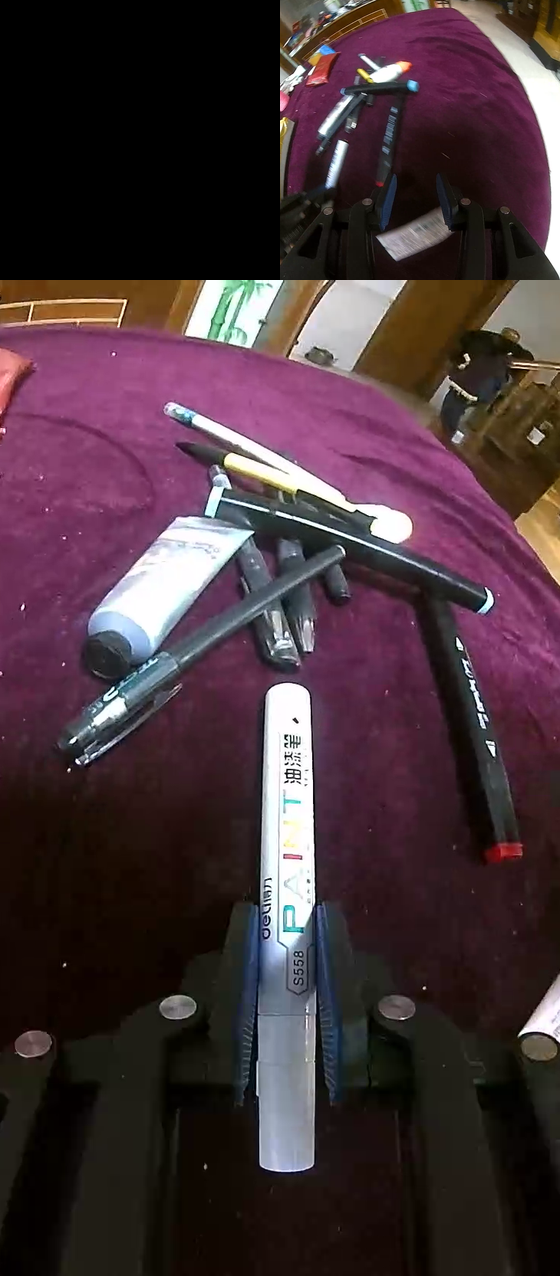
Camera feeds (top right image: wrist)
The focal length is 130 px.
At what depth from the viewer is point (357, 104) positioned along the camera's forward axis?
0.200m

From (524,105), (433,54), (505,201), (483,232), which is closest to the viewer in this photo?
(483,232)

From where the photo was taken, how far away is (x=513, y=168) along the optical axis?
0.127 m

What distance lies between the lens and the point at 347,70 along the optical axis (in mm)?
278

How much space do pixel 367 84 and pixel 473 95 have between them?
0.166 meters

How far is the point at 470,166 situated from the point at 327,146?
0.755 ft

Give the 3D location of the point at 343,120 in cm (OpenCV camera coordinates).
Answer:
(-12.8, -3.3, 19.9)

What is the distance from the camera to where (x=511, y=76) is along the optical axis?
16.5 centimetres

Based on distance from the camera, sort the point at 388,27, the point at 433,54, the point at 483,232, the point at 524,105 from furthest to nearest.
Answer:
the point at 388,27 → the point at 433,54 → the point at 524,105 → the point at 483,232

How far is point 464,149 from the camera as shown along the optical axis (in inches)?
5.95

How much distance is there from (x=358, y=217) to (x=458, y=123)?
0.484ft

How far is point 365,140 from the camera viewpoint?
0.187m

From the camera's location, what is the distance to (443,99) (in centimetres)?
18.1

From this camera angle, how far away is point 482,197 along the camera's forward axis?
127mm

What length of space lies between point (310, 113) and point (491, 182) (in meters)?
0.403

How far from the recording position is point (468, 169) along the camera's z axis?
142mm

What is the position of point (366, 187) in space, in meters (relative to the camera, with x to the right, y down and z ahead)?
(-0.071, 0.063, 0.162)

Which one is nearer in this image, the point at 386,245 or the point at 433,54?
the point at 386,245

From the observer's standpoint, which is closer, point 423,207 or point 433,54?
point 423,207

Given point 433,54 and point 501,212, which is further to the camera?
point 433,54

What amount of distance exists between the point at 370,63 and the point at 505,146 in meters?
0.283

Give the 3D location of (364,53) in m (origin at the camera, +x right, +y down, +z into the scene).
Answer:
(-0.148, -0.236, 0.290)
